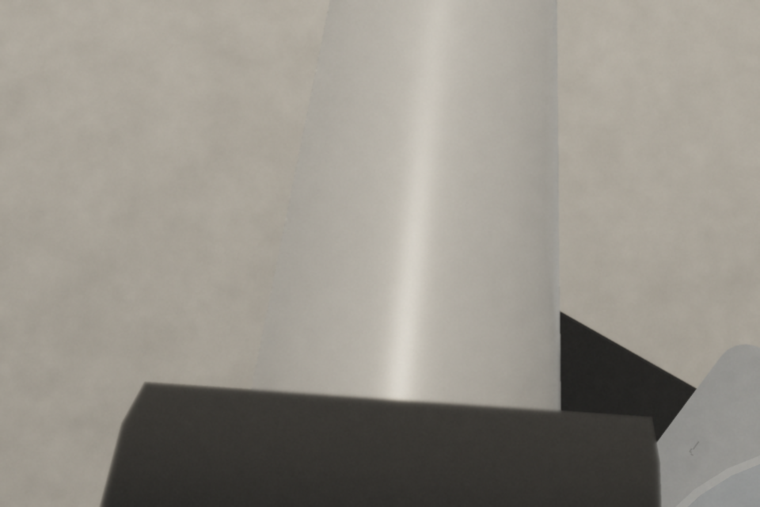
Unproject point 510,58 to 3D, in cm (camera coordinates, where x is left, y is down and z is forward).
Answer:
(-2.7, -4.0, 35.7)

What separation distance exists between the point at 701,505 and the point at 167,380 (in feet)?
3.54

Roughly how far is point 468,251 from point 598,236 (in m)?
1.45

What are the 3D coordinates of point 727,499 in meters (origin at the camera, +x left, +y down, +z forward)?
(-0.138, 0.097, 0.684)

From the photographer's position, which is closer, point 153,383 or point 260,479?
point 260,479

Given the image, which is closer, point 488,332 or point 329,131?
point 488,332

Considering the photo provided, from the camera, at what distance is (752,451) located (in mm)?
745

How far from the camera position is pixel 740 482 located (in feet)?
2.18

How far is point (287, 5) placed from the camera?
183.9 cm

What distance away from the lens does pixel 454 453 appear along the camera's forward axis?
246 millimetres

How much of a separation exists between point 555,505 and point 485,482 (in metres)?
0.01

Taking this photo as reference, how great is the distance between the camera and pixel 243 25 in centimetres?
183.3

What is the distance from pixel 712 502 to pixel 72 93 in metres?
1.25

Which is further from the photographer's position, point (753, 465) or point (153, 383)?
point (753, 465)

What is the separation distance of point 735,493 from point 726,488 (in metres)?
0.02

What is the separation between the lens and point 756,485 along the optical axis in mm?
679

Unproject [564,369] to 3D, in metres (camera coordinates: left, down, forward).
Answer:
(-0.081, 0.051, 0.763)

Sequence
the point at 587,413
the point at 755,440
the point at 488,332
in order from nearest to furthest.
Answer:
the point at 587,413 → the point at 488,332 → the point at 755,440

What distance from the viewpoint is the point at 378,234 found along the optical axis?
0.30m

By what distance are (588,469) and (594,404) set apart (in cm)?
51.9

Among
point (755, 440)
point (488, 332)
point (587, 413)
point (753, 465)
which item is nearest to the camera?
point (587, 413)

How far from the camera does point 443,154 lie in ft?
1.05

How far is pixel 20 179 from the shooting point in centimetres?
177.7
